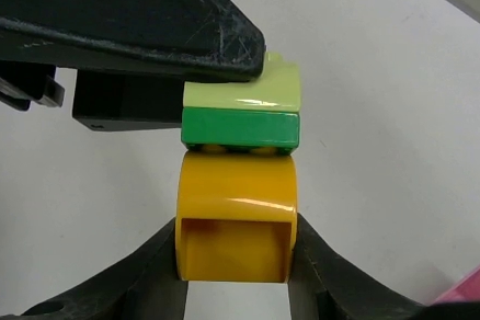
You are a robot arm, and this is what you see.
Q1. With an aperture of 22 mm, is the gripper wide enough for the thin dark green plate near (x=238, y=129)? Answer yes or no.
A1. Yes

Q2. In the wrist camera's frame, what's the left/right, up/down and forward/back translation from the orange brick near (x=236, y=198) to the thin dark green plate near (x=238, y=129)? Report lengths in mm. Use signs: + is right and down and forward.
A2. (1, -19, 0)

